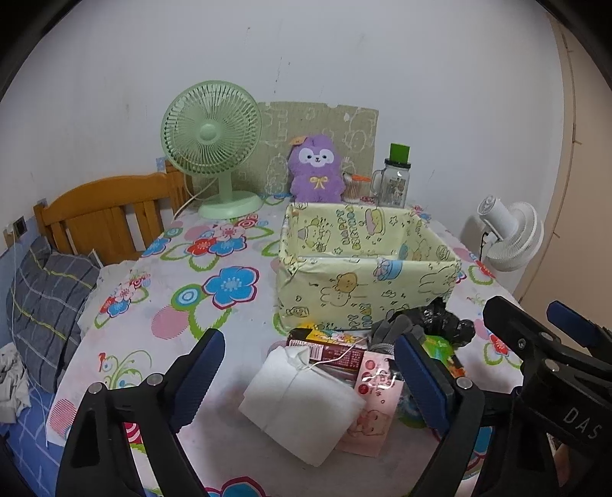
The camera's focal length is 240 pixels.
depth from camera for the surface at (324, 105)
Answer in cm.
approximately 55.3 centimetres
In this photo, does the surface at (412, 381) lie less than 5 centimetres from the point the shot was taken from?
no
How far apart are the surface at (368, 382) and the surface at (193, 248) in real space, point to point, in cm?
approximately 38.6 centimetres
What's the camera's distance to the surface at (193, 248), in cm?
approximately 41.5 centimetres
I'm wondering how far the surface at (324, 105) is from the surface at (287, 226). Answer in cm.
approximately 50.5 centimetres
